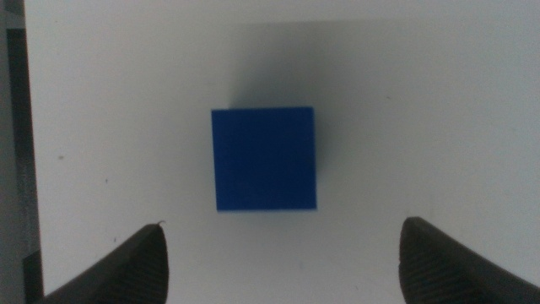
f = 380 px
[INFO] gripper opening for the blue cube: 51 mm
